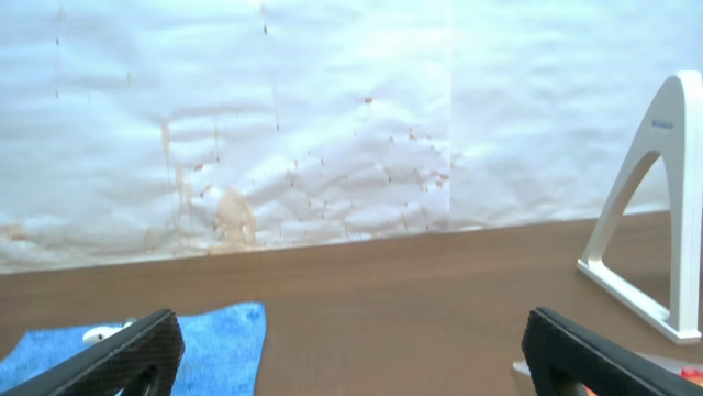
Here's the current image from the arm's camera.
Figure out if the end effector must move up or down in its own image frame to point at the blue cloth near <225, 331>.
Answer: down
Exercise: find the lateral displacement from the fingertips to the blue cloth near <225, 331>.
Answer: left by 16.1 centimetres
